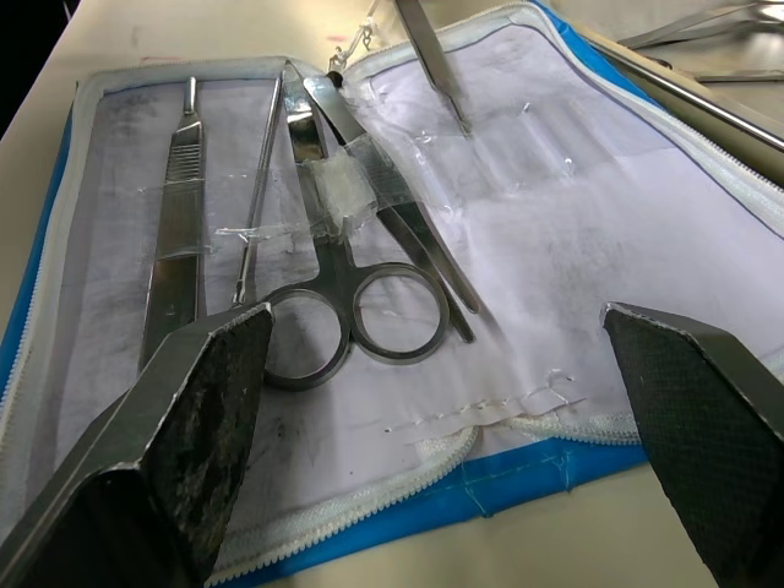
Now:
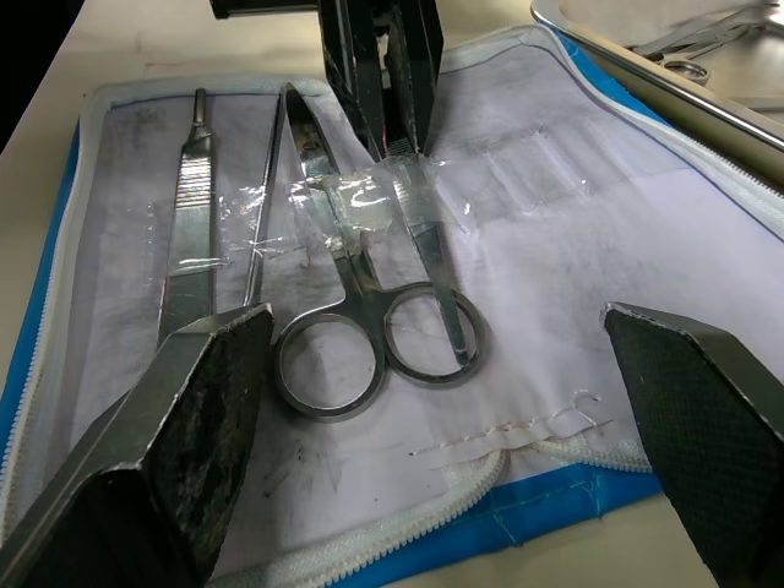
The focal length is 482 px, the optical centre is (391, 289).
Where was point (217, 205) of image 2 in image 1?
[205, 190]
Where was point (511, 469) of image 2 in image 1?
[483, 444]
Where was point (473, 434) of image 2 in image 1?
[448, 412]
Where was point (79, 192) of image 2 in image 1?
[70, 179]
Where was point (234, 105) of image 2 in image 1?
[225, 91]
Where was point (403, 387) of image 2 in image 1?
[381, 366]
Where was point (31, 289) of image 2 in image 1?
[24, 273]
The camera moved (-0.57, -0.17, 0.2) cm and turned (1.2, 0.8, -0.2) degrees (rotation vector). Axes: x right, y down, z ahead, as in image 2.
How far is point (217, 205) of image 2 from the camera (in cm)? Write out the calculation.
In image 1: (205, 190)
Lens distortion: small
Without the rotation = (205, 190) rotated by (-1.2, -0.8, 0.2) degrees = (198, 199)
Shift in x = 198 - 217 = -19 px
Pixels from centre = 198 - 391 = -193 px
Depth = (focal length * move right - pixels from centre * move ahead) / shift = (482 * (-0.57) - (-193) * 0.2) / (-19) = (-274.74 - (-38.6)) / (-19) = -236.14 / (-19) = 12.4 cm
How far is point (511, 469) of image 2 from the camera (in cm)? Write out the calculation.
In image 1: (483, 444)
Lens distortion: small
Without the rotation = (483, 444) rotated by (-1.2, -0.8, 0.2) degrees = (476, 455)
Shift in x = 476 - 511 = -35 px
Pixels from centre = 476 - 391 = 85 px
Depth = (focal length * move right - pixels from centre * move ahead) / shift = (482 * (-0.57) - 85 * 0.2) / (-35) = (-274.74 - 17) / (-35) = -291.74 / (-35) = 8.3 cm
